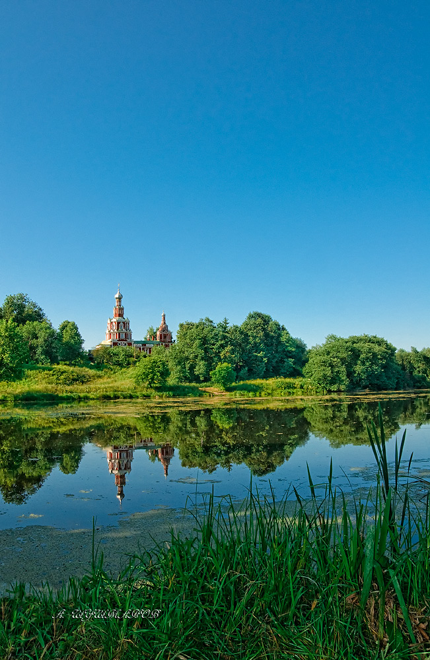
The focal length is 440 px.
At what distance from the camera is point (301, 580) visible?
9.45 ft

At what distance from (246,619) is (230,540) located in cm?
73

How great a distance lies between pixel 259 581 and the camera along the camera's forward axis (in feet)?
8.93

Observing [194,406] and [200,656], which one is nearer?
[200,656]

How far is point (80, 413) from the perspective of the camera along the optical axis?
18500mm

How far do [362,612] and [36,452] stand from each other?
31.0 feet

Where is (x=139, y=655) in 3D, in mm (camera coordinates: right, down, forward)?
(-416, 1799, 2434)

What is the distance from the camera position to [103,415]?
17781 mm

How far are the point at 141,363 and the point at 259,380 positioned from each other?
12883 mm

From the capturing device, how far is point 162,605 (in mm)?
2680

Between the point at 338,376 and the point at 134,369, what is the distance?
1630 cm

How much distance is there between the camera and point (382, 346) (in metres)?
40.2

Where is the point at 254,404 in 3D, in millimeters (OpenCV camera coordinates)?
(2163, 4091, 24016)

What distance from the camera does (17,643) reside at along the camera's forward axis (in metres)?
2.56

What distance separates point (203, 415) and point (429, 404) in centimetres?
1316

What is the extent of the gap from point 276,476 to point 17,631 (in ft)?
18.6

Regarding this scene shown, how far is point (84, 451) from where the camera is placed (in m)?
10.5

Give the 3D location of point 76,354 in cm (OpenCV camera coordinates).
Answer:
(-1720, 309, 5484)

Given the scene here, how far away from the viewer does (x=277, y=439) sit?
12.0 metres

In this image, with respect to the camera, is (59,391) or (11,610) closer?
(11,610)

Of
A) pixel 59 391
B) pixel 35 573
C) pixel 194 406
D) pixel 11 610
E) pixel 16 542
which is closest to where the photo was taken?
pixel 11 610

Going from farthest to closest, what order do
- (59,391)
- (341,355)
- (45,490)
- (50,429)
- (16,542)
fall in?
(341,355) > (59,391) > (50,429) > (45,490) > (16,542)

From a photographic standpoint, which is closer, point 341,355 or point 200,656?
point 200,656
